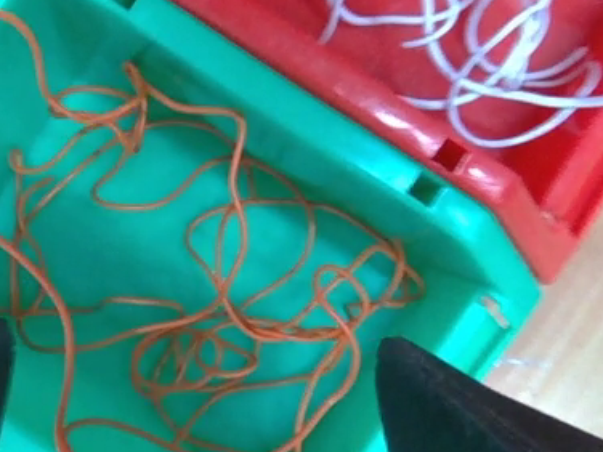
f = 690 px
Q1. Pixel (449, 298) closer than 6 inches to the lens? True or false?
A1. False.

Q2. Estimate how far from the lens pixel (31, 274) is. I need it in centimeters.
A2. About 23.7 centimeters.

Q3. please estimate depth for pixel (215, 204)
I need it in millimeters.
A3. Around 245 millimeters.

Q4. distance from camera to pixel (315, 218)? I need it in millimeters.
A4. It's about 242 millimeters away.

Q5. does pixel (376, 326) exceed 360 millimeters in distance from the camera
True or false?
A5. False.

